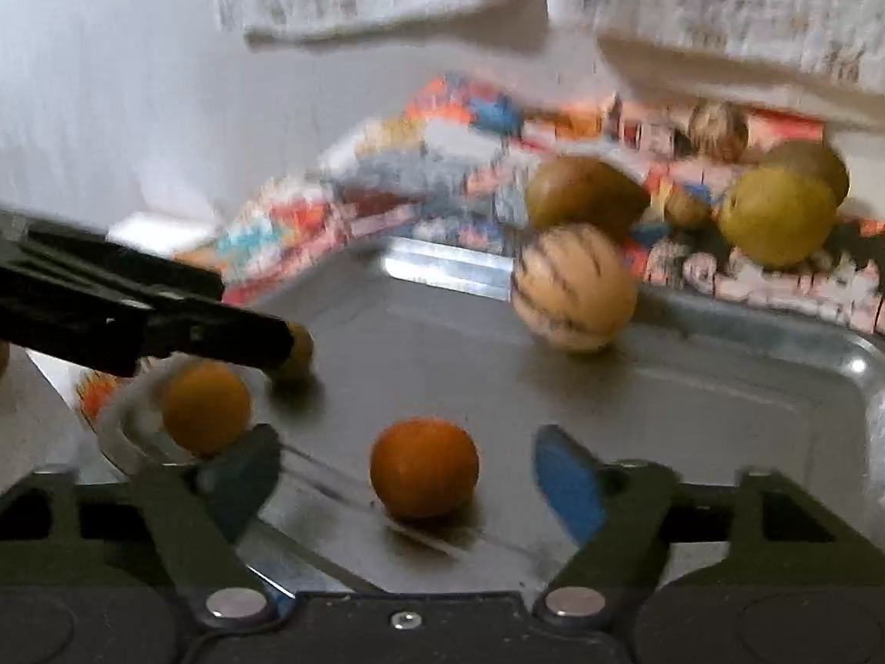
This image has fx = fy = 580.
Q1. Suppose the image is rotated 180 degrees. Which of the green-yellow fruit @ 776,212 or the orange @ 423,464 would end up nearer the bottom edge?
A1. The green-yellow fruit

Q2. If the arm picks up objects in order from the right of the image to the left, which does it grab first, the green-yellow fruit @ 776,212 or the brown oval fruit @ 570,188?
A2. The green-yellow fruit

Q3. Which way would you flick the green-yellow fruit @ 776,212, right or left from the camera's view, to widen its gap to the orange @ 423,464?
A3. Right

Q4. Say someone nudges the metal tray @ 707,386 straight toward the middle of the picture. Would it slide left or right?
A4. Left

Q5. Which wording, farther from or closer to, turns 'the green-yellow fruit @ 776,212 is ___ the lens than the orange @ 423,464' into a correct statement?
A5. Farther from

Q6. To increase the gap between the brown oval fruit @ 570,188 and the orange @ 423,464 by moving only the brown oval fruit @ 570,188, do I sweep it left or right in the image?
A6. Right

